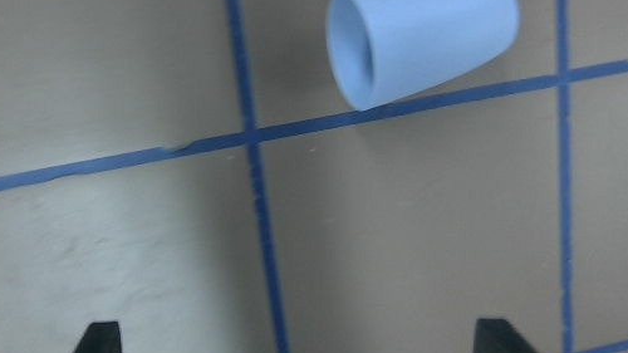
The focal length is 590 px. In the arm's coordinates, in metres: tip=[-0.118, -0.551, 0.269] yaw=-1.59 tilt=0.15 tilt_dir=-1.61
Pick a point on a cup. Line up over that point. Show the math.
Cup: at (402, 35)
Spot straight below the gripper: (223, 163)
Gap right in the image ≈ 0.104 m
Gap up in the image ≈ 0.085 m
Image right, in the arm's axes = (cos(yaw), sin(yaw)) = (cos(-1.59), sin(-1.59)) = (-0.019, -1.000)
Image up, in the arm's axes = (-sin(yaw), cos(yaw)) = (1.000, -0.019)
Move = gap right × image right + gap up × image up = 0.104 × (-0.019, -1.000) + 0.085 × (1.000, -0.019) = (0.083, -0.106) m
New position = tip + move = (-0.118, -0.551) + (0.083, -0.106) = (-0.035, -0.657) m
Length of the move = √(0.083² + (-0.106)²) = 0.135 m
Already lined up (within 0.02 m)? 0.135 ≥ 0.02, so no
